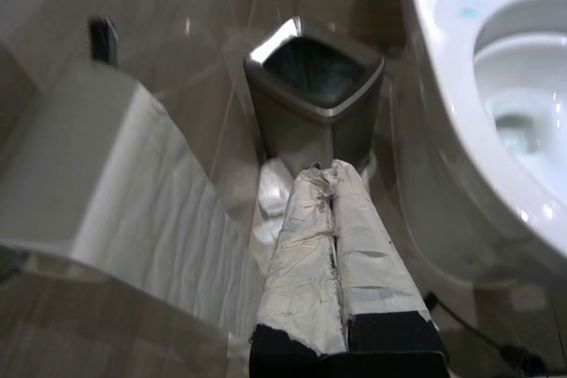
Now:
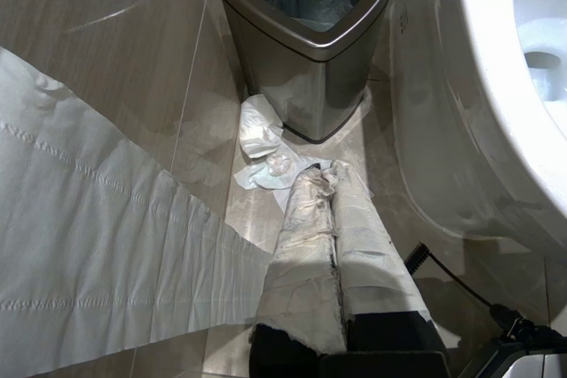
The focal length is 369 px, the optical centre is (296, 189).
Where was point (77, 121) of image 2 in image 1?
[168, 131]
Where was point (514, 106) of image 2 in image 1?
[479, 145]
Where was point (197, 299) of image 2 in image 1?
[226, 303]
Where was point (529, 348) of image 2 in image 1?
[534, 375]
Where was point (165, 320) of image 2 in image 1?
[204, 304]
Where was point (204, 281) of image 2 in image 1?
[231, 291]
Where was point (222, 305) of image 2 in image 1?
[245, 323]
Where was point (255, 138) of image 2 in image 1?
[272, 196]
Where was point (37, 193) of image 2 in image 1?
[145, 167]
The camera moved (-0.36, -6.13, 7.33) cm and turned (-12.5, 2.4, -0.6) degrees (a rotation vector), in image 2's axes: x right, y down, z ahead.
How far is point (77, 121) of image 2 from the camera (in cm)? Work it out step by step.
Same point in image 1: (168, 131)
Lens distortion: small
Without the rotation = (168, 131) rotated by (12.5, -2.4, 0.6) degrees = (143, 41)
Disparity in y = 41 − 121 = -80 px
Pixels from centre = 41 − 189 = -148 px
Depth = (focal length × move down − pixels from centre × move ahead) ÷ disparity = (369 × (-6.13) − (-148) × 7.33) ÷ (-80) = (-2261.97 − (-1084.84)) ÷ (-80) = -1177.13 ÷ (-80) = 14.7 cm
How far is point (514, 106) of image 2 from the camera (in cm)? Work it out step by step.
Same point in image 1: (479, 145)
Lens distortion: small
Without the rotation = (479, 145) rotated by (12.5, -2.4, 0.6) degrees = (470, 64)
Disparity in x = 470 − 514 = -44 px
Pixels from centre = 470 − 296 = 174 px
Depth = (focal length × move right − pixels from centre × move ahead) ÷ disparity = (369 × (-0.36) − 174 × 7.33) ÷ (-44) = (-132.84 − 1275.42) ÷ (-44) = -1408.26 ÷ (-44) = 32.0 cm
